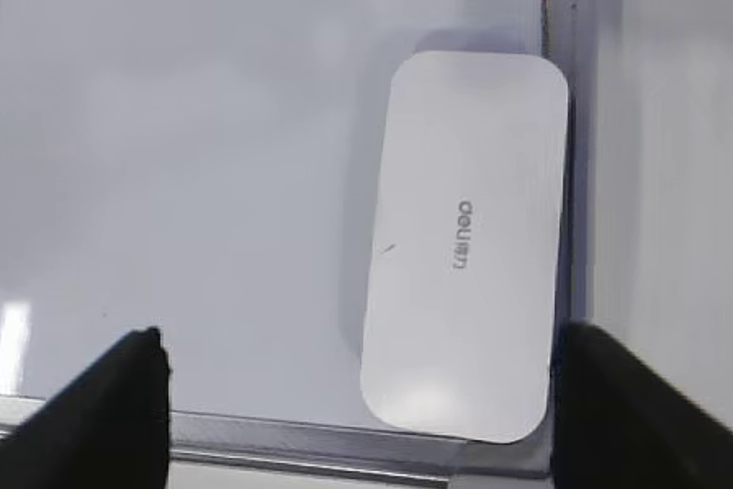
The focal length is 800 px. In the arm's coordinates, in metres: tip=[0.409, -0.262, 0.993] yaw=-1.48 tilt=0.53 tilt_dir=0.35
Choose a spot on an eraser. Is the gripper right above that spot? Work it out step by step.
Eraser: pixel (467, 264)
Where the gripper would land: (415, 322)
Error right in the picture ≈ 0.018 m
Error up in the picture ≈ 0.019 m
Picture right, in the arm's axes = (cos(yaw), sin(yaw)) = (cos(-1.48), sin(-1.48)) = (0.091, -0.996)
Picture up, in the arm's axes = (-sin(yaw), cos(yaw)) = (0.996, 0.091)
Move = error right * picture right + error up * picture up = 0.018 * (0.091, -0.996) + 0.019 * (0.996, 0.091) = (0.021, -0.016) m
New position = tip + move = (0.409, -0.262) + (0.021, -0.016) = (0.430, -0.278) m
Distance to move = sqrt(0.021^2 + (-0.016)^2) = 0.026 m
Lined up (within 0.02 m)? 0.026 >= 0.02, so no
